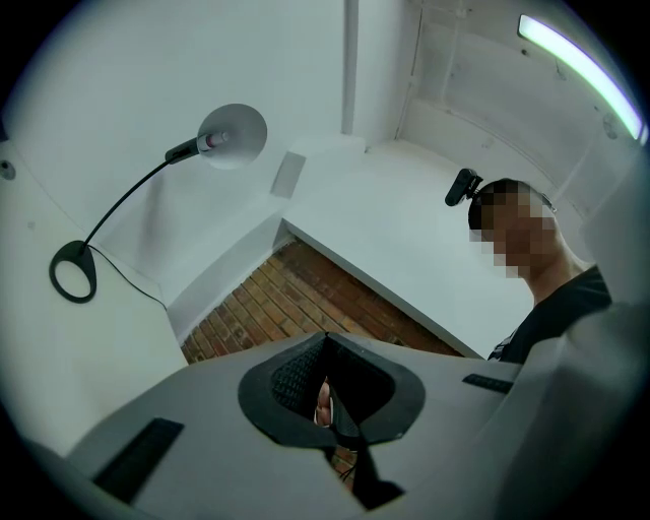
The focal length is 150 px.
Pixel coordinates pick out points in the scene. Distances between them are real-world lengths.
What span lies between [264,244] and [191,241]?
0.315m

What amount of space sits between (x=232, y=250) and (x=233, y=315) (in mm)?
278

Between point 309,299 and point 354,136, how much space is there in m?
0.982

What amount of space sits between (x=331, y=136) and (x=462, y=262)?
3.115 feet

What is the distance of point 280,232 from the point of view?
2.371 ft

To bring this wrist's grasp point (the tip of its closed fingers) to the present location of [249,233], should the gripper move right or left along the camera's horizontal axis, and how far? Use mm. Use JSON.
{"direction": "left", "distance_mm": 311}

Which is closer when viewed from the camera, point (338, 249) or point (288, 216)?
point (338, 249)

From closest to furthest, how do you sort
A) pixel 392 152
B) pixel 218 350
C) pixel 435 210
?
pixel 218 350
pixel 435 210
pixel 392 152

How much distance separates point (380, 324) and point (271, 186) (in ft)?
2.595

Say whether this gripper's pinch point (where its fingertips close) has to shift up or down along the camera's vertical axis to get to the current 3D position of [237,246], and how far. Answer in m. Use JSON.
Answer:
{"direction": "up", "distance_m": 0.105}

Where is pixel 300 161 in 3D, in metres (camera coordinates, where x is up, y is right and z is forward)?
(0.424, -0.105, 0.597)

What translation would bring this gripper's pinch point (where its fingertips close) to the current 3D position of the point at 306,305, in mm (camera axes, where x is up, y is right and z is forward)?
(-135, -82, 496)

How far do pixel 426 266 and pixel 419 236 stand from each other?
0.151 m

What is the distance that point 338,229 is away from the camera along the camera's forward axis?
62.5 centimetres

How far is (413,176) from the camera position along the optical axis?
863 millimetres

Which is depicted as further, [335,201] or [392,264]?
[335,201]

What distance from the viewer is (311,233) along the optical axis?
24.35 inches

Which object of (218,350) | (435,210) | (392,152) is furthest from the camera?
(392,152)

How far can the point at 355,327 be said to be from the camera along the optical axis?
0.555 meters

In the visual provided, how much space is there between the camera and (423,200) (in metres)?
0.725

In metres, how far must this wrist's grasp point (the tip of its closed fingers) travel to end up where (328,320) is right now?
0.499

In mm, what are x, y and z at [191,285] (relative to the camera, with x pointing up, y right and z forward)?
(-101, -499, 464)

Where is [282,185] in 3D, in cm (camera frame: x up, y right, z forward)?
(34.8, -19.5, 66.5)

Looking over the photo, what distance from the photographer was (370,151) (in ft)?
3.435

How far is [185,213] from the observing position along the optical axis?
1.416ft

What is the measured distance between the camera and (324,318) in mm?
578
